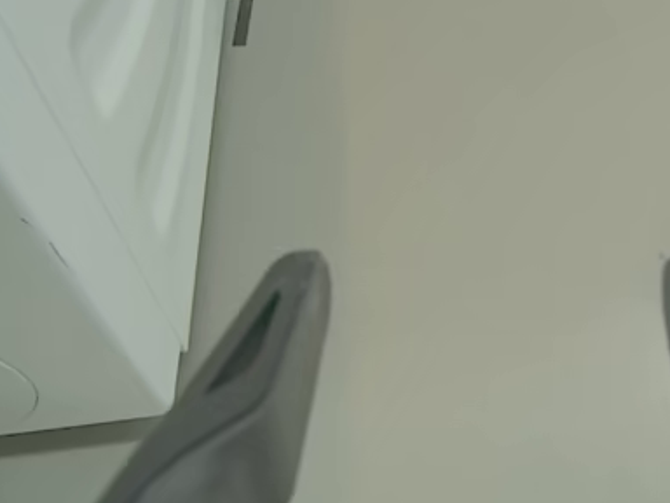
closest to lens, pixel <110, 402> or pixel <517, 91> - pixel <110, 402>
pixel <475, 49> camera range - 25.7 in
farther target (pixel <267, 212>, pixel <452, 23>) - pixel <452, 23>
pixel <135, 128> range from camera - 17.3 in
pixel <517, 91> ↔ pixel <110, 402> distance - 13.9 in
